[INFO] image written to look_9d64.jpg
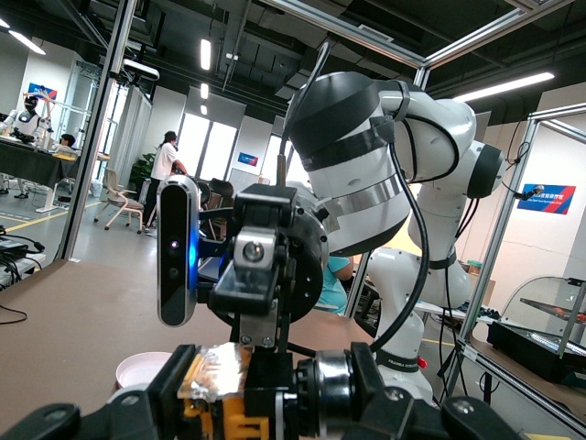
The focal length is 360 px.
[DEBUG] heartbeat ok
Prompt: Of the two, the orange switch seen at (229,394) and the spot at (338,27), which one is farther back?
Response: the spot at (338,27)

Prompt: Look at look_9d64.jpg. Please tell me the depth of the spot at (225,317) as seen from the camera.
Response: 17.2 cm

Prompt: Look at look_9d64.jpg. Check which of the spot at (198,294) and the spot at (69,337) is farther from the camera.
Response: the spot at (69,337)

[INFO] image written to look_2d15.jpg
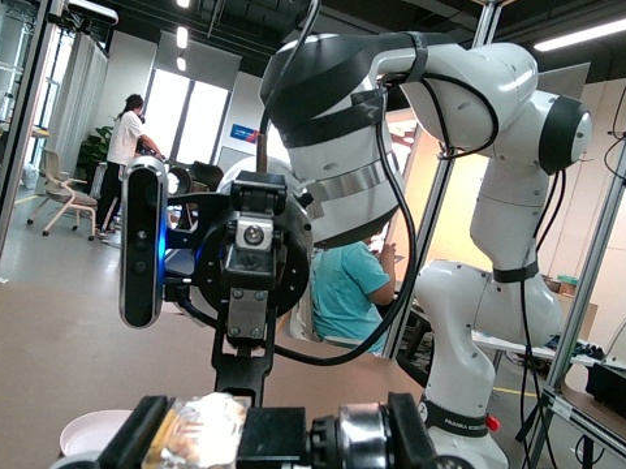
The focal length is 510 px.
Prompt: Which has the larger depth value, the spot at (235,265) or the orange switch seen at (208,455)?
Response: the spot at (235,265)

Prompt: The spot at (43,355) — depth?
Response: 95.6 cm

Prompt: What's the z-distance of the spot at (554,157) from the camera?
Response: 63.7 cm

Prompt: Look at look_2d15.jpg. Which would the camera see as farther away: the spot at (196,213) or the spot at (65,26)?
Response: the spot at (65,26)

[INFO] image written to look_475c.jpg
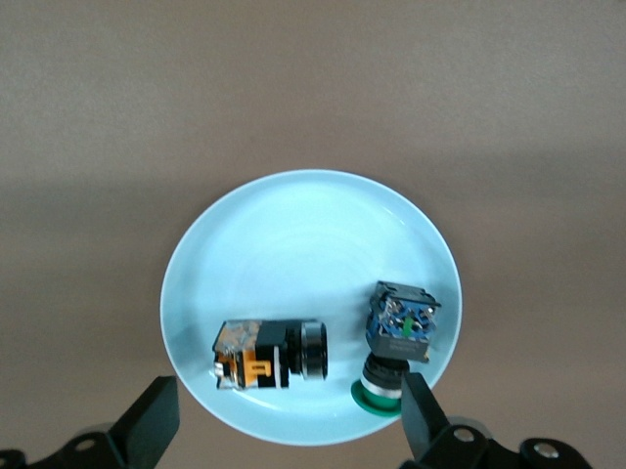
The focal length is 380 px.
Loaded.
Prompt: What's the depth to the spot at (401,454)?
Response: 28.6 cm

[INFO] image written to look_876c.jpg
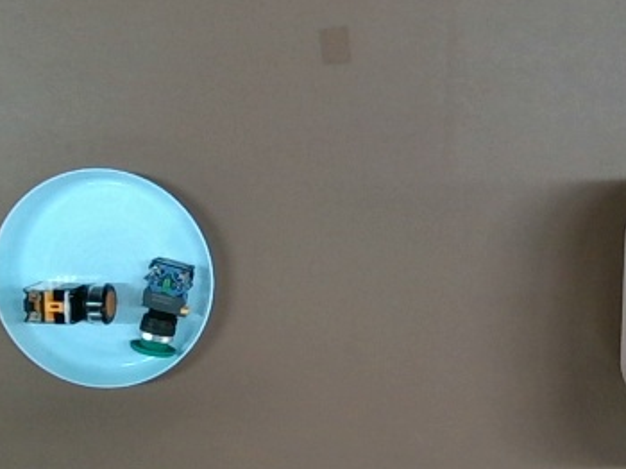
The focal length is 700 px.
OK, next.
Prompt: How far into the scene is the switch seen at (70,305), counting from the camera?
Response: 56.1 cm

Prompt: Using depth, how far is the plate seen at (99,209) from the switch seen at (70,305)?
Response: 8.4 cm

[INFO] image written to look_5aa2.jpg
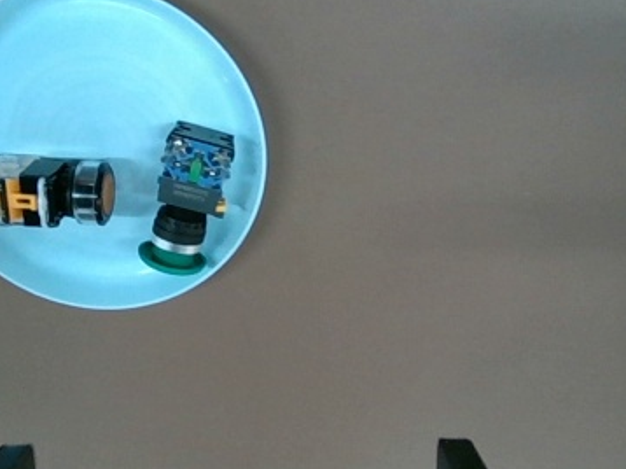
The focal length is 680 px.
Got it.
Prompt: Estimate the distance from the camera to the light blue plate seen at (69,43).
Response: 34.8 cm

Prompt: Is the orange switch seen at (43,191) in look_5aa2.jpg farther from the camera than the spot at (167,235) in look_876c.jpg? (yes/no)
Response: no

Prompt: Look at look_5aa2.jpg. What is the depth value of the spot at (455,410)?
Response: 46.2 cm

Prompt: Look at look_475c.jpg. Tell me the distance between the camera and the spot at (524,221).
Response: 24.4 cm

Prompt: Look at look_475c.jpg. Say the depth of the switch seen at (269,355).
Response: 21.9 cm

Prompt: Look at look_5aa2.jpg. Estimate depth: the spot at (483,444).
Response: 47.5 cm

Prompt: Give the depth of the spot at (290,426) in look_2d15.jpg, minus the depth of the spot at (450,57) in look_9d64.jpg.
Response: -122.5 cm

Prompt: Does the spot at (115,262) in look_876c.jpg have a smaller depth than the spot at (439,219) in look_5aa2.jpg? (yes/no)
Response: no

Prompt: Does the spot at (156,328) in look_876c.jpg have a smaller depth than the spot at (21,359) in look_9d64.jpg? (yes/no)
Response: yes

